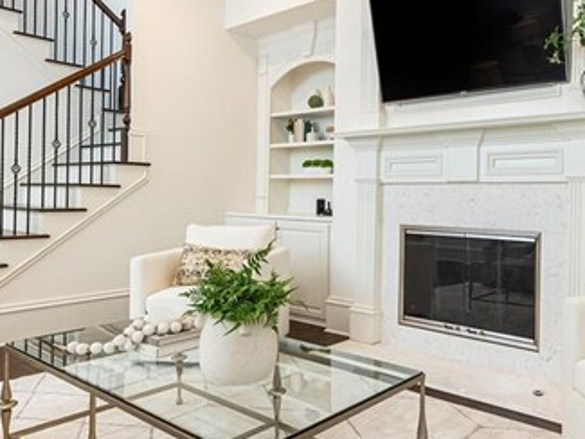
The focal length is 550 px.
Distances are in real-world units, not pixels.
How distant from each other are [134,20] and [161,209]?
1.47 metres

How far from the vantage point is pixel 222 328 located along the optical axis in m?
1.84

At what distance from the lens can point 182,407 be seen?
1.73 metres

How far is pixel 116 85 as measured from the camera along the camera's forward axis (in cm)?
523

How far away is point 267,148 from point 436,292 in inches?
88.0

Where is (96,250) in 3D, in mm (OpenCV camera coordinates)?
(-1366, 214, 4347)

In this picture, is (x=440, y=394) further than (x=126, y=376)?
Yes

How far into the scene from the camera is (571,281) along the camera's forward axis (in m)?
2.75

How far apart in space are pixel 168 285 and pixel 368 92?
71.0 inches

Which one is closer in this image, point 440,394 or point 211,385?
point 211,385

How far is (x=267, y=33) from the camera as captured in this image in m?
5.04

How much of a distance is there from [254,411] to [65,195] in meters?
3.36

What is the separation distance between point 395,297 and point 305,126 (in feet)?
6.24

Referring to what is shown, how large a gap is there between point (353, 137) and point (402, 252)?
0.86 meters

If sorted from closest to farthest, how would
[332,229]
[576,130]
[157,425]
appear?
[157,425], [576,130], [332,229]

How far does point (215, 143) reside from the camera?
16.3 feet

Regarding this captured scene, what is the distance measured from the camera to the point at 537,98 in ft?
9.64

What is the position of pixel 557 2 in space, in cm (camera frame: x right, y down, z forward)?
(140, -116, 269)

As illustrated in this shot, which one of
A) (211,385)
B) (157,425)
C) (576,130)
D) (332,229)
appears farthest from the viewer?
(332,229)

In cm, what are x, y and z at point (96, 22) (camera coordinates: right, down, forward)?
(-185, -192, 572)

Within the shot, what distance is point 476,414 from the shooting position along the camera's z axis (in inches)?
99.3

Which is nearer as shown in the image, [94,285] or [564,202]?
[564,202]

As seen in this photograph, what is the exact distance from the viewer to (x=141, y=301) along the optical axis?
354 centimetres
